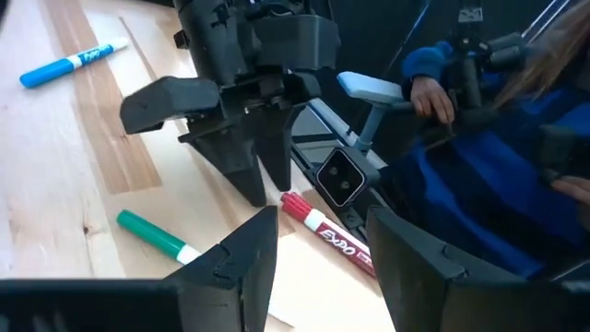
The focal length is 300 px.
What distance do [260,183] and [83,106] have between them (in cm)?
16.9

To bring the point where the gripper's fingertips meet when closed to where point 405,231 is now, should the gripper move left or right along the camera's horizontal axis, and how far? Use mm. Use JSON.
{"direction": "right", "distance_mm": 20}

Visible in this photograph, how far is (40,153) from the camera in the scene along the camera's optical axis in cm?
20.8

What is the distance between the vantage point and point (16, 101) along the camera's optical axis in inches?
9.05

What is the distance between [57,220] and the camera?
182 millimetres

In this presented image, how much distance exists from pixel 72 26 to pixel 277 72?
0.899 ft

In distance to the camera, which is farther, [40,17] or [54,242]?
[40,17]

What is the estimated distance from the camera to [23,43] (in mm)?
278

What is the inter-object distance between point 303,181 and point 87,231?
0.19 meters

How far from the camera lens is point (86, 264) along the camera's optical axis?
0.565ft

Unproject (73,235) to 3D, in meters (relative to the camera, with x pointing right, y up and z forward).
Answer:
(-0.136, -0.041, 0.180)

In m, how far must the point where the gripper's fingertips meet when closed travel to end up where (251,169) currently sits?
0.13

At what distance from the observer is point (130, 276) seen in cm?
17.8

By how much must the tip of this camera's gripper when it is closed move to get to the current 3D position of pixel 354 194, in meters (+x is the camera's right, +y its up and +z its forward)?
(0.043, -0.004, 0.168)

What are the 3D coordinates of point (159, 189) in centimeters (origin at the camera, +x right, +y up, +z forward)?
(-10.6, -1.6, 22.9)

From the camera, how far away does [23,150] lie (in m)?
0.20

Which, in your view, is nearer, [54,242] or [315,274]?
[54,242]

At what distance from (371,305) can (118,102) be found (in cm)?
28.7

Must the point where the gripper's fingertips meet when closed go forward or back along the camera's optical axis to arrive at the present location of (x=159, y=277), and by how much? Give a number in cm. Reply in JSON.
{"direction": "forward", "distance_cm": 7.5}

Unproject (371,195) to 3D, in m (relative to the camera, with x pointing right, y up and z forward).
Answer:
(0.069, -0.025, 0.277)

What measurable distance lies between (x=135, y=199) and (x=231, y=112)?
0.10m

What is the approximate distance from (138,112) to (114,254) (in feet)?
0.29

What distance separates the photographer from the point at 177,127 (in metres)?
0.29

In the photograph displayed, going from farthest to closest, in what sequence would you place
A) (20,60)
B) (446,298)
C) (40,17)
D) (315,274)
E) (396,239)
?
(40,17)
(20,60)
(315,274)
(396,239)
(446,298)

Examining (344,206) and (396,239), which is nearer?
(396,239)

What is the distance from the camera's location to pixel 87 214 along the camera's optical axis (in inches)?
7.58

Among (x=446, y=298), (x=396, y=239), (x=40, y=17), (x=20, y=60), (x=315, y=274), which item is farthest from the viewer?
(x=40, y=17)
